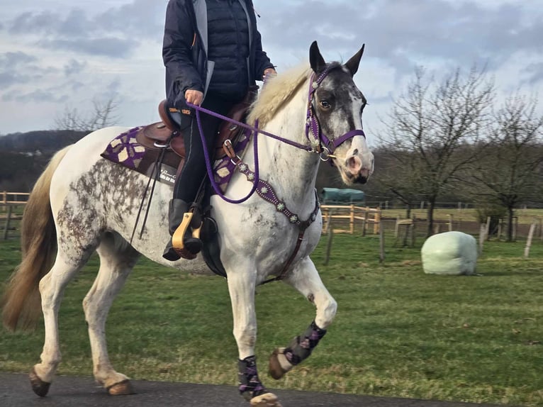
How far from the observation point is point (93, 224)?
19.8 ft

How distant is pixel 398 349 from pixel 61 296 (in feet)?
13.3

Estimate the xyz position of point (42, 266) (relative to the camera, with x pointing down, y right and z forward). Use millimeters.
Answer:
(603, -2171, 6434)

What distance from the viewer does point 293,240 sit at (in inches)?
192

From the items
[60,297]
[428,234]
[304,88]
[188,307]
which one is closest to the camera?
[304,88]

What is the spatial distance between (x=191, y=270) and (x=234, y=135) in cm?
111

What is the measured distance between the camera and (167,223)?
212 inches

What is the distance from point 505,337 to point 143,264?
13149mm

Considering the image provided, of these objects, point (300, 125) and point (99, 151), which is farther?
point (99, 151)

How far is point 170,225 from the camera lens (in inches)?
199

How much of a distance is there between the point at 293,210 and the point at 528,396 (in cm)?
250

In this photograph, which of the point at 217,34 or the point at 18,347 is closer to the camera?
the point at 217,34

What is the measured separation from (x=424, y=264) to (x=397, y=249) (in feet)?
30.4

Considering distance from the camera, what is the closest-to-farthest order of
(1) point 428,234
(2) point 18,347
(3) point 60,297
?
(3) point 60,297 < (2) point 18,347 < (1) point 428,234

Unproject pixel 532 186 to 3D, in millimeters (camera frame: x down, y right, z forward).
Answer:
(-932, 14579, 37906)

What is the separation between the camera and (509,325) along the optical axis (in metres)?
10.2

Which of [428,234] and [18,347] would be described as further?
[428,234]

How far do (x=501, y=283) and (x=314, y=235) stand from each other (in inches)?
478

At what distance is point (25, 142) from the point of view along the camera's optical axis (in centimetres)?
2881

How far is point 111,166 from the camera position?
594 cm

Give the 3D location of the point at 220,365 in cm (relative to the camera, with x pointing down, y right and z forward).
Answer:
(169, -54, 706)

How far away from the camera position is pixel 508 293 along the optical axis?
1432 centimetres

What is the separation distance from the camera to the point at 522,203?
39.0 metres
